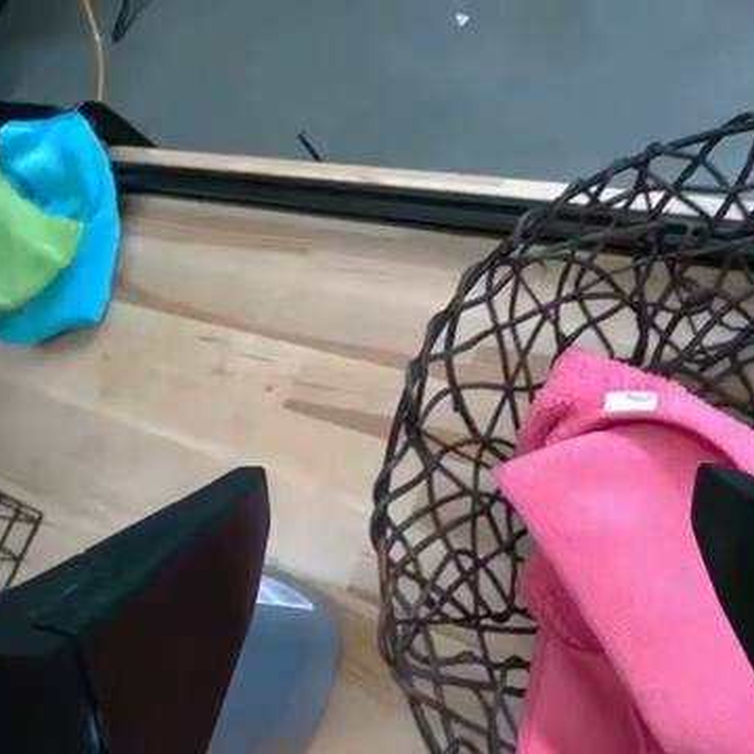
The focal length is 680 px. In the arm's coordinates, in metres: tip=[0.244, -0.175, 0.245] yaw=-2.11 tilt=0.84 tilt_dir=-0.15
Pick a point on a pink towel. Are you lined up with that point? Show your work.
Pink towel: pixel (644, 679)
Where the gripper would land if lowered vertically: (631, 594)
Gap right in the image ~ 0.001 m
Gap up in the image ~ -0.029 m
Image right, in the arm's axes = (cos(yaw), sin(yaw)) = (cos(-2.11), sin(-2.11)) = (-0.513, -0.858)
Image up, in the arm's axes = (-sin(yaw), cos(yaw)) = (0.858, -0.513)
Move = gap right * image right + gap up * image up = 0.001 * (-0.513, -0.858) + (-0.029) * (0.858, -0.513) = (-0.025, 0.014) m
Target = tip + move = (0.244, -0.175) + (-0.025, 0.014) = (0.219, -0.161) m
Length of the move = sqrt((-0.025)**2 + 0.014**2) = 0.029 m
Lined up (within 0.02 m)? 0.029 >= 0.02, so no
